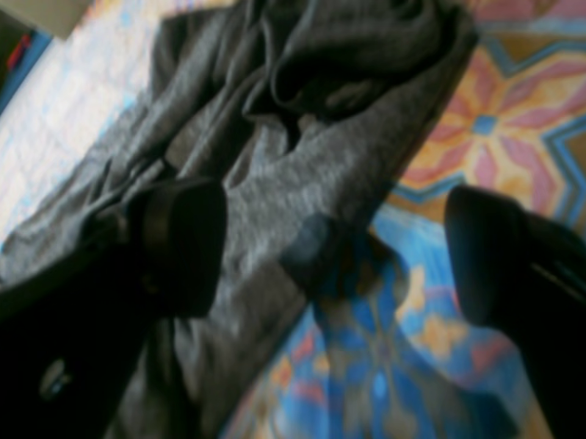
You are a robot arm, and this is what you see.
Distance from the point at (61, 177) to the t-shirt @ (305, 170)?
[1] 4 centimetres
[2] 8 centimetres
[3] 17 centimetres
[4] 35 centimetres
=> 4
what is distance of the t-shirt @ (305, 170) to the camera
[1] 51 centimetres
[2] 15 centimetres
[3] 27 centimetres
=> 2
From this vantage point, how far off is the point at (439, 176)?
[1] 12 centimetres
[2] 2 centimetres
[3] 4 centimetres
[4] 7 centimetres
=> 1
Looking at this photo, what's the depth of the point at (320, 19)?
[1] 24 centimetres
[2] 15 centimetres
=> 2
Estimate the real-world distance between the point at (273, 317) and the point at (476, 167).
[1] 35 centimetres
[2] 10 centimetres
[3] 64 centimetres
[4] 19 centimetres
=> 2
What's the range from the camera to the point at (476, 167)?
[1] 11 centimetres
[2] 5 centimetres
[3] 8 centimetres
=> 1
